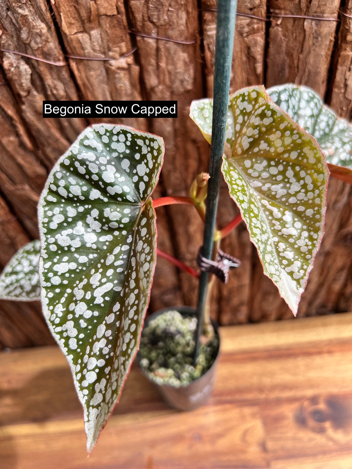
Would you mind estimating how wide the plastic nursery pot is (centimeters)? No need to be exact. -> 6 centimeters
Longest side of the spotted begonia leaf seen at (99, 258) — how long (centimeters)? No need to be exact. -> 17 centimeters
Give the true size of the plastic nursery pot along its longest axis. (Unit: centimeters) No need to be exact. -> 9 centimeters
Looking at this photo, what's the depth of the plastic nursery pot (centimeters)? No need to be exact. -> 34 centimeters
